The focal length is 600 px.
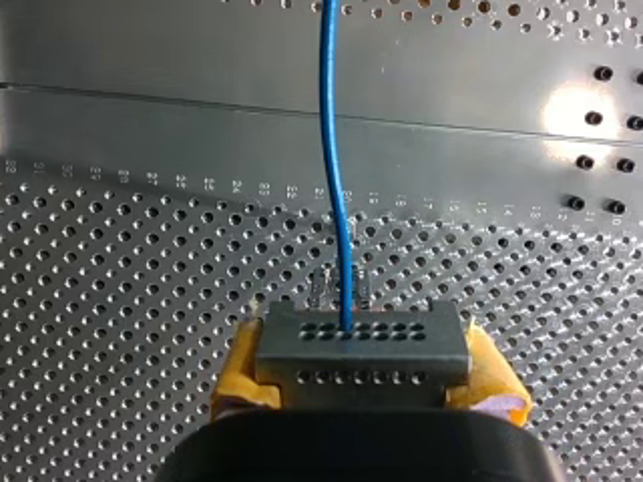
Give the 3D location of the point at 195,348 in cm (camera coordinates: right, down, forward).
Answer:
(-9.8, 8.4, 47.8)

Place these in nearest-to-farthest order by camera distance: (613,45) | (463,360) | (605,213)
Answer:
(463,360), (613,45), (605,213)

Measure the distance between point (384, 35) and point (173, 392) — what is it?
0.316 m

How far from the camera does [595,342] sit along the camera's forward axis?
0.464 metres

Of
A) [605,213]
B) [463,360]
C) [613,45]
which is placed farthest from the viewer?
[605,213]

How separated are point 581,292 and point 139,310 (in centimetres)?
33.9

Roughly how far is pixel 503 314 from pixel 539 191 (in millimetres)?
98

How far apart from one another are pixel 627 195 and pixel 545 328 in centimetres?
11.6

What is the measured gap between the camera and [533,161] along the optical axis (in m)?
0.428

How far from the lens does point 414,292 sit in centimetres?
45.9

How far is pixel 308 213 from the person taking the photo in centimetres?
44.5

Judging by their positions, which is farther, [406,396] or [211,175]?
[211,175]

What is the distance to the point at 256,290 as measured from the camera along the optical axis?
0.463 metres

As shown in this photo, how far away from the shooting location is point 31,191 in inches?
17.65

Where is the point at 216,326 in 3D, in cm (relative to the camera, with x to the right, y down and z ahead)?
(-8.2, 6.6, 47.2)

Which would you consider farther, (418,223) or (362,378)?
(418,223)

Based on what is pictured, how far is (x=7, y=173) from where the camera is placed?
0.445 metres

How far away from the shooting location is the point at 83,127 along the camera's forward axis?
43.4cm

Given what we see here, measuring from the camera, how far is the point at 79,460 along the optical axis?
513 mm

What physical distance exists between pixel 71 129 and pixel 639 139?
0.399 meters

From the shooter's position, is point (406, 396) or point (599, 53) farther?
point (599, 53)

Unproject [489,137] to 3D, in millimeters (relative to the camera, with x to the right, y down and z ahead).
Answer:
(119, -73, 425)

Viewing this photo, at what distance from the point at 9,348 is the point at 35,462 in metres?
0.105
